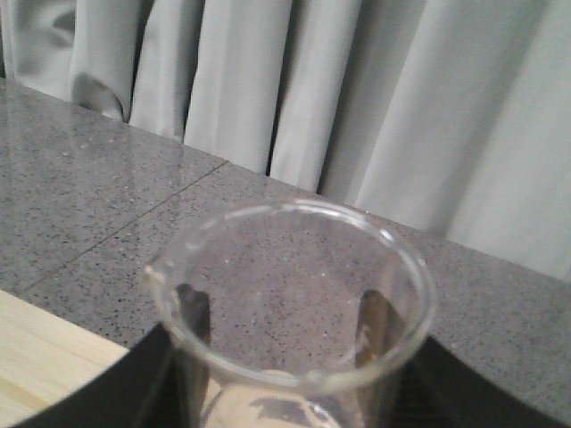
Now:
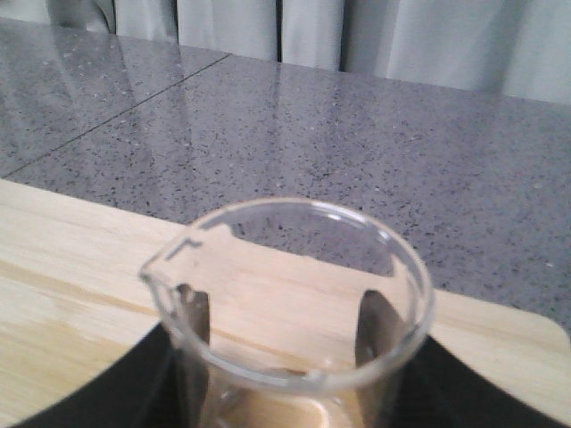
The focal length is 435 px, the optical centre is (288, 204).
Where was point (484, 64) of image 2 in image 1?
[435, 212]
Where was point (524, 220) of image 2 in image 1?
hidden
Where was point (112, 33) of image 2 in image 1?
[125, 122]
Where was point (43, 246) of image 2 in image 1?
[65, 384]
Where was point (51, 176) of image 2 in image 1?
[65, 292]
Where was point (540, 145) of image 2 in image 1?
[465, 301]
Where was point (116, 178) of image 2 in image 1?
[119, 300]
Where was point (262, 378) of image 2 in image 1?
moved
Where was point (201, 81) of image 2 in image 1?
[198, 192]
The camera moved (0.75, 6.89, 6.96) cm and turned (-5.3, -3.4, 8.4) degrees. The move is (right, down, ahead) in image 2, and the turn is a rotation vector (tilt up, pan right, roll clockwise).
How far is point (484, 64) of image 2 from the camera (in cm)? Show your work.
In image 1: (435, 212)
Lens distortion: small
With the camera's turn undone = (435, 212) rotated by (5.3, 3.4, -8.4) degrees = (462, 147)
Parallax in y = 147 - 64 = 83 px
Pixels from centre = 147 - 204 = -57 px
Depth = (focal length * move down - pixels from centre * move ahead) / parallax = (435 * 6.89 - (-57) * 6.96) / 83 = (2997.15 - (-396.72)) / 83 = 3393.87 / 83 = 40.9 cm
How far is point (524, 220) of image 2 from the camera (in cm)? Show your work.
In image 1: hidden, so can't triangulate
Estimated depth: about 23.9 cm
